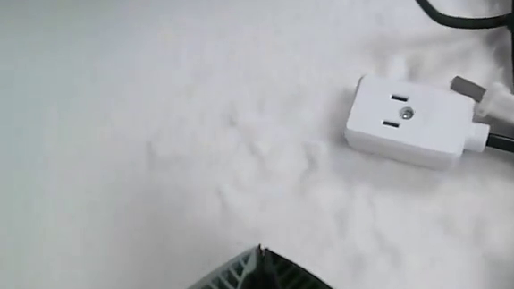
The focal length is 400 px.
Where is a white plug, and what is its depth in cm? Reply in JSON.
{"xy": [420, 125], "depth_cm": 16.6}
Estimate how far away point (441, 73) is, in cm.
18.9
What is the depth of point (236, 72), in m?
0.228
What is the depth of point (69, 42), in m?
0.282
